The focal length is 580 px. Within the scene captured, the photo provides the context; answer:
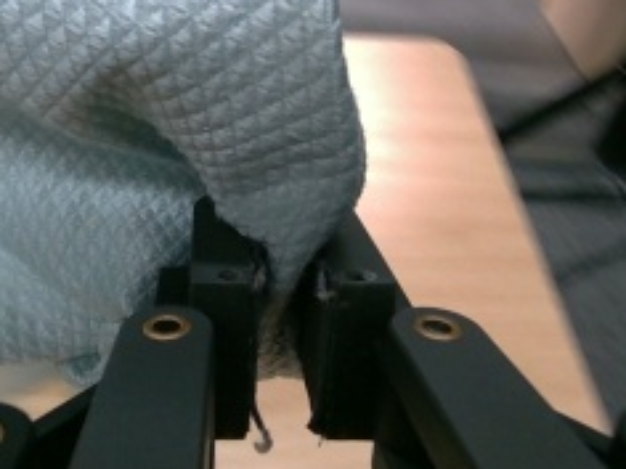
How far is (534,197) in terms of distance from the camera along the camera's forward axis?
1.442m

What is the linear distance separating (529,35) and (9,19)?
221.7 cm

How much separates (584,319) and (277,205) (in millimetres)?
1243

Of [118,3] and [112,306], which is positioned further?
[112,306]

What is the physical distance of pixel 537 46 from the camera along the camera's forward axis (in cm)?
200.0

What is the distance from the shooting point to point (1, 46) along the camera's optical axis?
72mm

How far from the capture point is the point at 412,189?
14.86 inches

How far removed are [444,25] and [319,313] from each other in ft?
7.126

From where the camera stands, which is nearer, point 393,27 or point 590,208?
point 590,208

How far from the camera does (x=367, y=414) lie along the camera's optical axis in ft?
0.273

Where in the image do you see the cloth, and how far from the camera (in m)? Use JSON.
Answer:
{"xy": [46, 102], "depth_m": 0.076}

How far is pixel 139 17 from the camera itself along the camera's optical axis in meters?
0.069

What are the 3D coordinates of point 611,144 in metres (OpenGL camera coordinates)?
(0.709, 0.221, -1.507)

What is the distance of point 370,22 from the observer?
80.09 inches

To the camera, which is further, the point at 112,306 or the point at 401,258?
the point at 401,258

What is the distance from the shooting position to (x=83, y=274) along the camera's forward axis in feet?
0.311

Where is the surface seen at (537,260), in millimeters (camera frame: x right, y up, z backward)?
(122, -14, -343)

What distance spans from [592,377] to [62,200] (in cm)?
117.7
